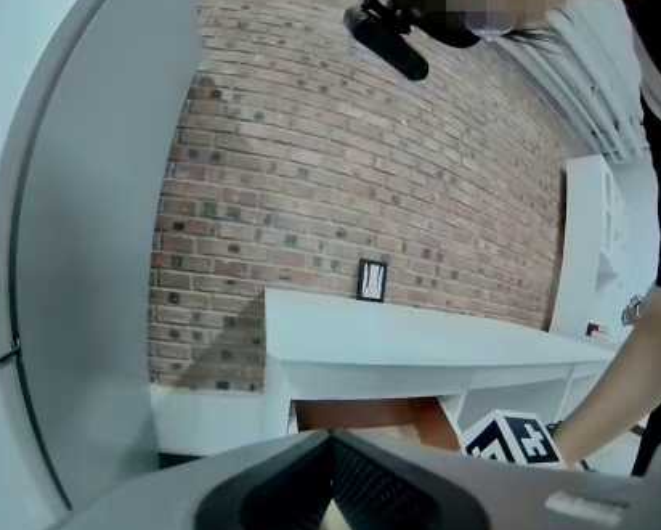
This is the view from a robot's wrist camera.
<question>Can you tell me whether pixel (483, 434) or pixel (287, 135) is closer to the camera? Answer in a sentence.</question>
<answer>Pixel (483, 434) is closer.</answer>
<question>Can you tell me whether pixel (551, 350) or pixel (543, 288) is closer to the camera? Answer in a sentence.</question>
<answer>Pixel (551, 350) is closer.</answer>
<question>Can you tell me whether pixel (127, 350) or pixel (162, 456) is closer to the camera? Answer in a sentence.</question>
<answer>Pixel (127, 350) is closer.</answer>
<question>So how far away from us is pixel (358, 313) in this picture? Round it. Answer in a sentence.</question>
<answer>Its depth is about 21in.</answer>
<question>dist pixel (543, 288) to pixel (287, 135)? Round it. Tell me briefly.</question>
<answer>Straight line: 67in.</answer>
